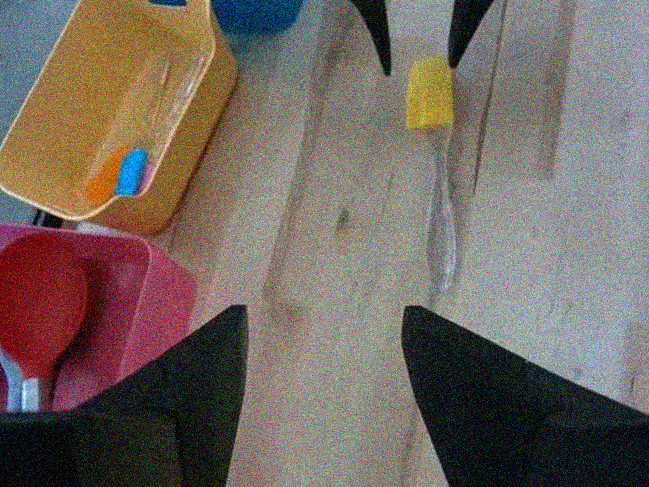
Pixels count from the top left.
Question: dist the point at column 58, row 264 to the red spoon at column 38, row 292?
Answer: 2.5 cm

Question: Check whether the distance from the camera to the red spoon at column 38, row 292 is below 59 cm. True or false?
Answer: True

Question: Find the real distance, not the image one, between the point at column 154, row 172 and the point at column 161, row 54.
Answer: 16.3 cm

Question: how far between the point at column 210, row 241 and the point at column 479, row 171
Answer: 20.3 cm

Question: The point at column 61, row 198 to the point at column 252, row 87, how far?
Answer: 19.6 cm

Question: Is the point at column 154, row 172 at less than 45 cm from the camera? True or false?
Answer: True

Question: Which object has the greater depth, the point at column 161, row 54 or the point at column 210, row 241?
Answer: The point at column 161, row 54

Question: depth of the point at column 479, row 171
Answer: 29.8 cm

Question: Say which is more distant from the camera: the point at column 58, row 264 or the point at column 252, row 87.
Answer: The point at column 252, row 87

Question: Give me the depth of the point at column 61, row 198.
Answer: 37.0 cm

